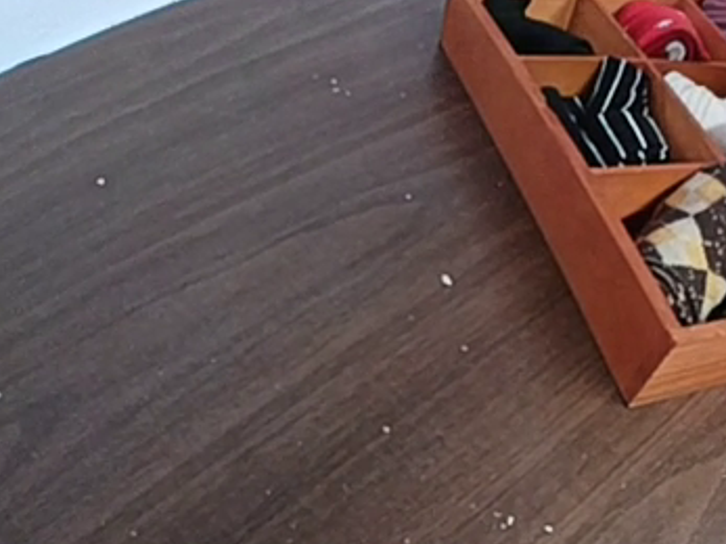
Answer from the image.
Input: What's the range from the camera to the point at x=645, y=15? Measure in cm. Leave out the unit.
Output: 39.7
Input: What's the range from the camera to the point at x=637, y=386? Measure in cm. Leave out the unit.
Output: 26.6
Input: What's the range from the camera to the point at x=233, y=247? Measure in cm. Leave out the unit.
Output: 31.7
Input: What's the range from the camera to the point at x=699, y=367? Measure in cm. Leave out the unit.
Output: 26.4
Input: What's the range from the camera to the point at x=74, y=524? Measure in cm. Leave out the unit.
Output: 23.2
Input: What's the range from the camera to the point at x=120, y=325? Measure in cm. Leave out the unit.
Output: 28.7
